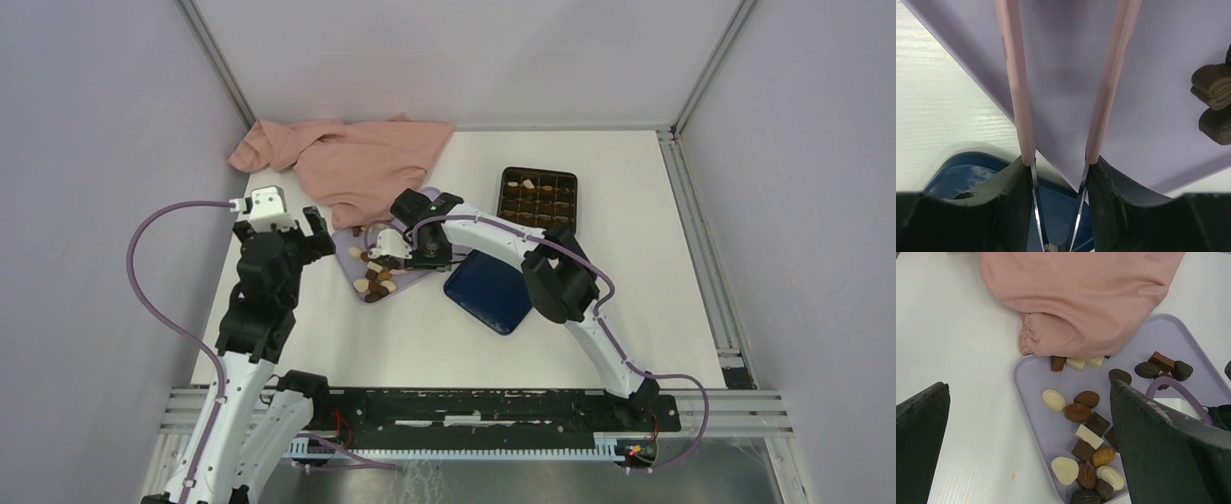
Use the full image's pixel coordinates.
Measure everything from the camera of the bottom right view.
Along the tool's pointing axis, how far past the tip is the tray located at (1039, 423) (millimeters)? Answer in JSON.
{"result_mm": 94}
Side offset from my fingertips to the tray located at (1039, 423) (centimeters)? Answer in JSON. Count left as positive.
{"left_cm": -1.1}
